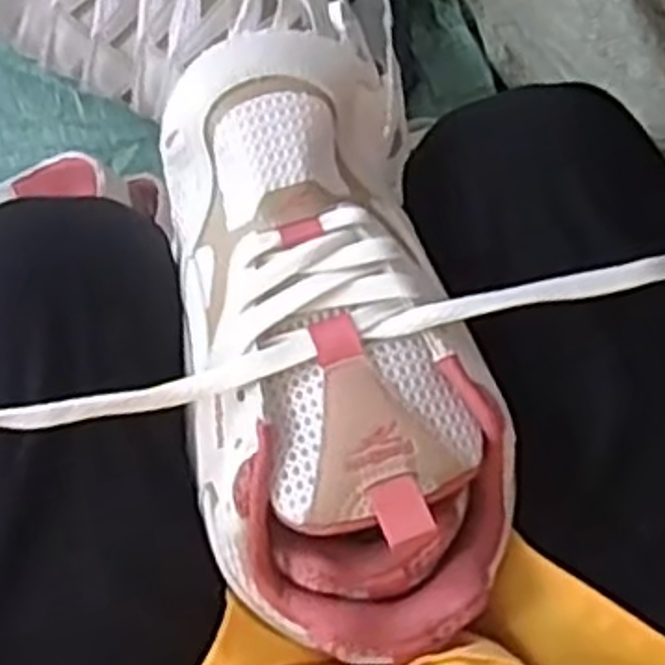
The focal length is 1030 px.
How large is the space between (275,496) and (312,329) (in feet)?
0.182

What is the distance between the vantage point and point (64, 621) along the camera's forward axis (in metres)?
0.349

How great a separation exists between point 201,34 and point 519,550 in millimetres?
450

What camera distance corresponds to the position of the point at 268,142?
1.214 feet

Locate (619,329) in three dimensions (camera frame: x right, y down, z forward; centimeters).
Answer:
(10.4, -0.2, 38.1)

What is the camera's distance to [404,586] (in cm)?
37.2

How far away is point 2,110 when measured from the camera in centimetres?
79.8

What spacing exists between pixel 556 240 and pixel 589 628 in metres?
0.135

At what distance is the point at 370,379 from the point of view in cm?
35.0

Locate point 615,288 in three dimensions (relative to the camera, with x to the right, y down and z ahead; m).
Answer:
(0.103, -0.017, 0.381)

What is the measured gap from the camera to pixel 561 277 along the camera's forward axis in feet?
1.240

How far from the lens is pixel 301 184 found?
369mm

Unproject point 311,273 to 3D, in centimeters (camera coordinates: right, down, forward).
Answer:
(-0.8, -2.1, 36.0)

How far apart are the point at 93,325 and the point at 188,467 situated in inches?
2.36

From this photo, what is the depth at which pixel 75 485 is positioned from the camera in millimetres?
355

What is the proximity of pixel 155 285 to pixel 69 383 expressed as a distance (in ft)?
0.178

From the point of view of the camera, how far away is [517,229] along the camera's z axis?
39.0 centimetres
